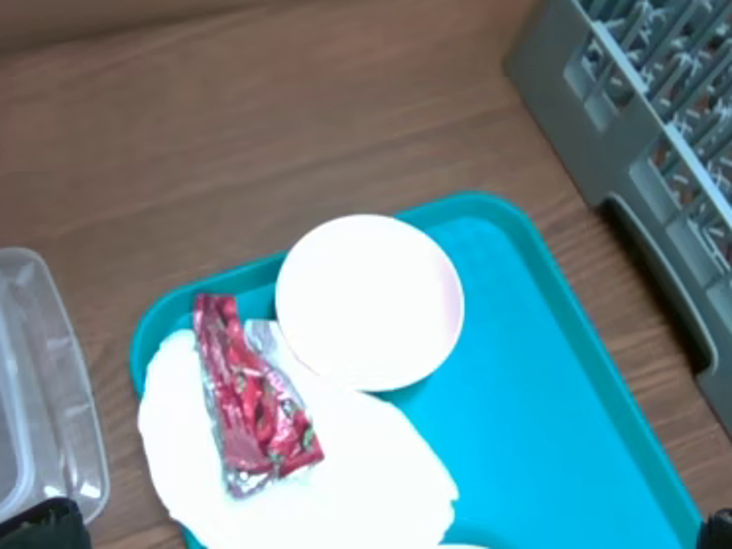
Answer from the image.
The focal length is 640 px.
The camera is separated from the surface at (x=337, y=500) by 38 cm.
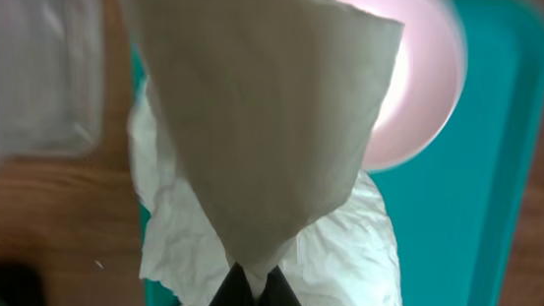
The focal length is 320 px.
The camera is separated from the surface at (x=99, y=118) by 24 cm.
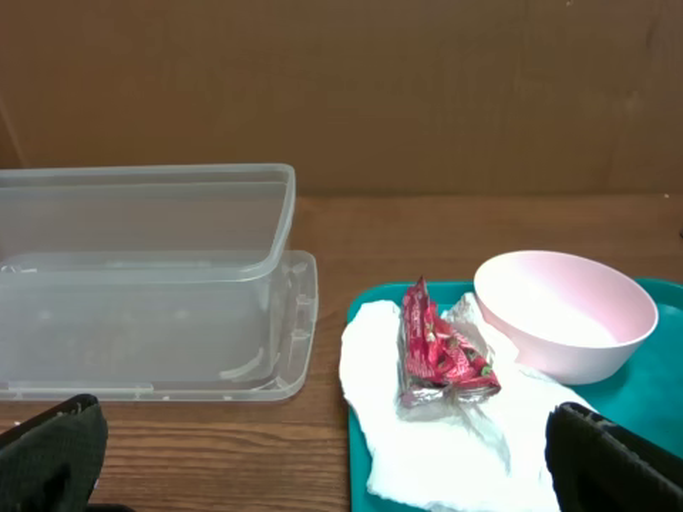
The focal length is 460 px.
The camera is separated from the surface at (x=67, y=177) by 41 cm.
